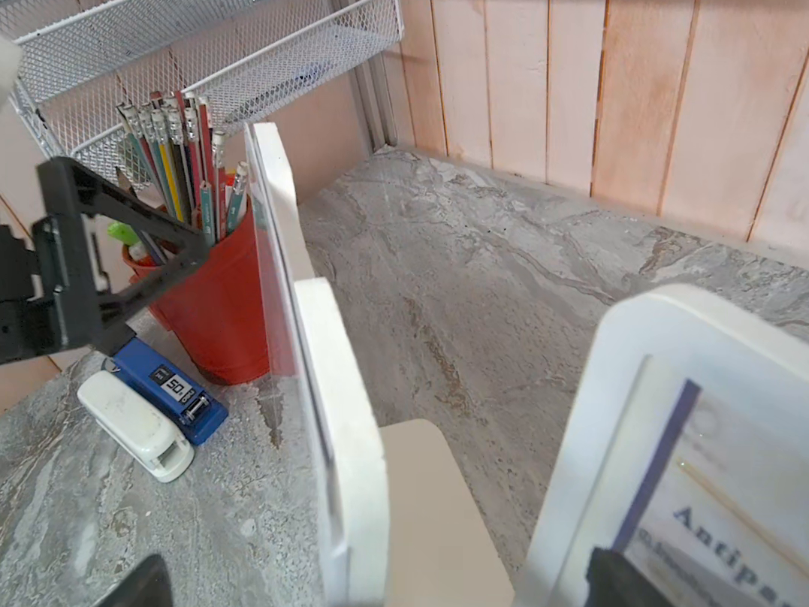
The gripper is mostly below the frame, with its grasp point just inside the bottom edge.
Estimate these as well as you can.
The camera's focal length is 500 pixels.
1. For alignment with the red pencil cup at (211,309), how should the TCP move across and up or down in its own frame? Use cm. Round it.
13 cm to the left and 8 cm down
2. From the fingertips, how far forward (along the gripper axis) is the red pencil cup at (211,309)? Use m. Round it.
About 0.25 m
